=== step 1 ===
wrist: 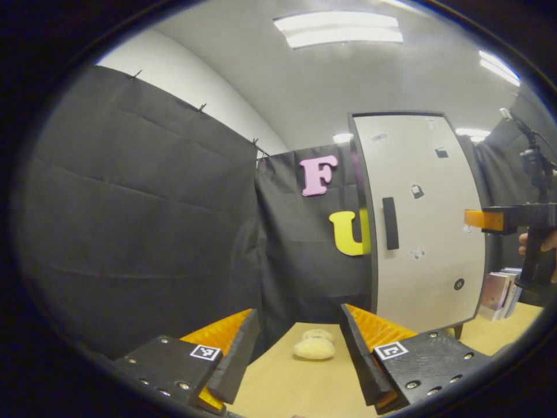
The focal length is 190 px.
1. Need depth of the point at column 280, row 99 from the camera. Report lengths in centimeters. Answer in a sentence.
The point at column 280, row 99 sits 211.1 cm from the camera.
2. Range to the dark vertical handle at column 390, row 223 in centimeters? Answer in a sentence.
Seen from the camera, the dark vertical handle at column 390, row 223 lies at a depth of 41.2 cm.
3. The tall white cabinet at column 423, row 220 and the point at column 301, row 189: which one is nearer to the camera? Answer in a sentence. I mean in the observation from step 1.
Looking at the tall white cabinet at column 423, row 220 and the point at column 301, row 189, what sits nearer the lens is the tall white cabinet at column 423, row 220.
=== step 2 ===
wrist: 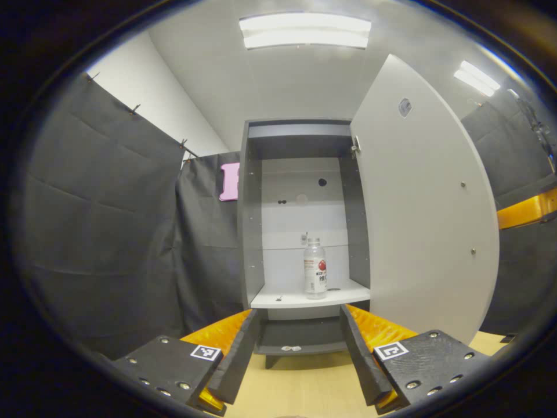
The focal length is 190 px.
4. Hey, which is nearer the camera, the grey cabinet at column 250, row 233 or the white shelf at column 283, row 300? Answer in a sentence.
Of the white shelf at column 283, row 300 and the grey cabinet at column 250, row 233, the one nearer the lens is the white shelf.
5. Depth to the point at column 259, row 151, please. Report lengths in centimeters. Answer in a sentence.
Seen from the camera, the point at column 259, row 151 lies at a depth of 75.9 cm.
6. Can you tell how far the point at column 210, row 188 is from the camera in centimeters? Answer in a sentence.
From where the picture was taken, the point at column 210, row 188 is about 132.6 cm away.
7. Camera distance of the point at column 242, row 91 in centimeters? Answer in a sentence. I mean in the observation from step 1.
The camera is separated from the point at column 242, row 91 by 198.1 cm.
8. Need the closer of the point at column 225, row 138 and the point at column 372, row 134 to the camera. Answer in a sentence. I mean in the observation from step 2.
Of the point at column 225, row 138 and the point at column 372, row 134, the camera is closer to the point at column 372, row 134.
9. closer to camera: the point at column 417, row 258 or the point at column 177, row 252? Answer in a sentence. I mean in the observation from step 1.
Looking at the point at column 417, row 258 and the point at column 177, row 252, what sits nearer the lens is the point at column 417, row 258.
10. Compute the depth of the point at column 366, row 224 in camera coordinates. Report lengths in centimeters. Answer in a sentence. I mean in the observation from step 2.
Measured from the camera, the point at column 366, row 224 is 53.4 cm away.
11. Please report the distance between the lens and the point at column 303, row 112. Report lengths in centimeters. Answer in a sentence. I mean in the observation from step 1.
The distance from the camera to the point at column 303, row 112 is 235.8 cm.
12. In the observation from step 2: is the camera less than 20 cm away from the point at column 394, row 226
no
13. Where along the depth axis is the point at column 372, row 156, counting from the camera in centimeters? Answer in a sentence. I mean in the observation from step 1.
Looking through the camera, the point at column 372, row 156 is about 48.8 cm away.
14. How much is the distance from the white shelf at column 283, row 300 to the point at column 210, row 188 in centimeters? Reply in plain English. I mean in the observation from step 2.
Straight-line distance, the white shelf at column 283, row 300 to the point at column 210, row 188: 109.5 cm.
